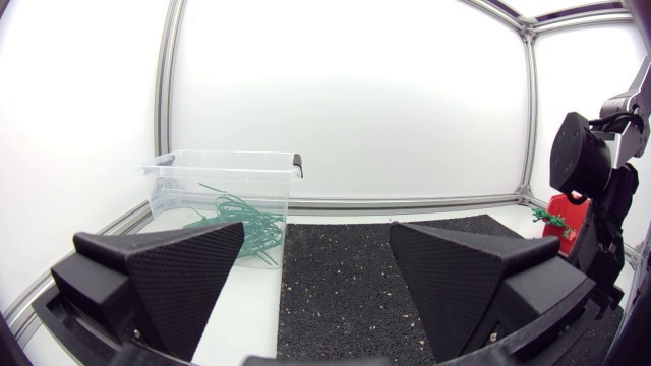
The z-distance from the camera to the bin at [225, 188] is 30.9 cm.
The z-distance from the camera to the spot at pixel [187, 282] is 5.3 cm.
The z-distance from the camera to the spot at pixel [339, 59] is 57.1 cm.
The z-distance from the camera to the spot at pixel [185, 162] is 46.3 cm.
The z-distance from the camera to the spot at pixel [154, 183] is 31.1 cm.
